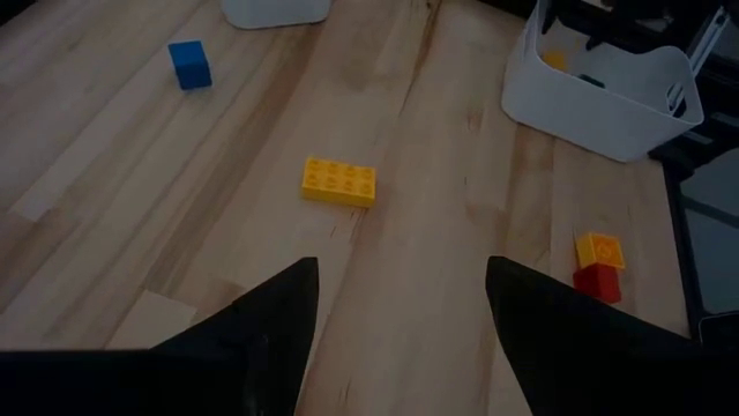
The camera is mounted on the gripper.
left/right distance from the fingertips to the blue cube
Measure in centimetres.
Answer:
left: 18.0
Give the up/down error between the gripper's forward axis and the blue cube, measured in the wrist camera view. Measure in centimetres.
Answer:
up: 6.7
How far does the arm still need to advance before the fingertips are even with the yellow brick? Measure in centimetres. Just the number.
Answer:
22.0
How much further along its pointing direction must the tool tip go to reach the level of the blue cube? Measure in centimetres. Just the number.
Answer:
27.1
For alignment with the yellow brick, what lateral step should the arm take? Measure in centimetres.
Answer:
left: 4.0
